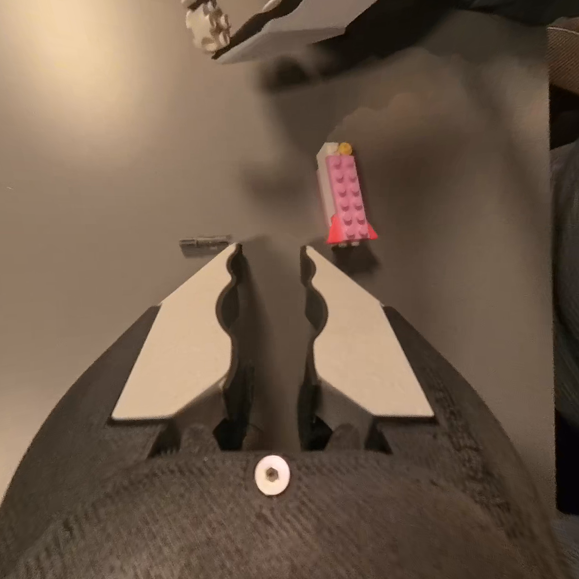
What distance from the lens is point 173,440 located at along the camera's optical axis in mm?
64

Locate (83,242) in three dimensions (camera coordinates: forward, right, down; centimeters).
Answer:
(13.2, -9.9, -2.3)

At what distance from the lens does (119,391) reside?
0.067 m

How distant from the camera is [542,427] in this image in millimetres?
197

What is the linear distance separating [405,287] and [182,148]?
15.2 cm

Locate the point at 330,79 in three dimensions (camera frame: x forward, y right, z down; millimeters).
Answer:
(184, 26, -137)

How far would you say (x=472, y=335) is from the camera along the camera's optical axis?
191 mm

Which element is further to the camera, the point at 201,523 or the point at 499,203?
the point at 499,203

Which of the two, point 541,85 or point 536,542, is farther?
point 541,85

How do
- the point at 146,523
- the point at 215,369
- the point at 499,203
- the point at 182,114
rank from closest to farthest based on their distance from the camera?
the point at 146,523 < the point at 215,369 < the point at 182,114 < the point at 499,203

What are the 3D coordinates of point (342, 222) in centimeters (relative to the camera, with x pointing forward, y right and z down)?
(15.5, 2.8, -3.7)

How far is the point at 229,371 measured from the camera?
0.240 ft

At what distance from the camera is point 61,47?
138 millimetres

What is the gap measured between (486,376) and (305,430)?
4.80 inches

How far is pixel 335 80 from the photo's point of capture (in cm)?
18.5

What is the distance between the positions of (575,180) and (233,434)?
0.318m

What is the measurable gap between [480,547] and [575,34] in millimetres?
577

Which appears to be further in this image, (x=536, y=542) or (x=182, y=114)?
(x=182, y=114)

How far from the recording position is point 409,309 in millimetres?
180

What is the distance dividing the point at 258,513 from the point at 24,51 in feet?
0.716

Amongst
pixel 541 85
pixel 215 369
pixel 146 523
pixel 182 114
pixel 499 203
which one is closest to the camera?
pixel 146 523

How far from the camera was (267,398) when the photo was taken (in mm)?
149

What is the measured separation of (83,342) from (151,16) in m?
0.181
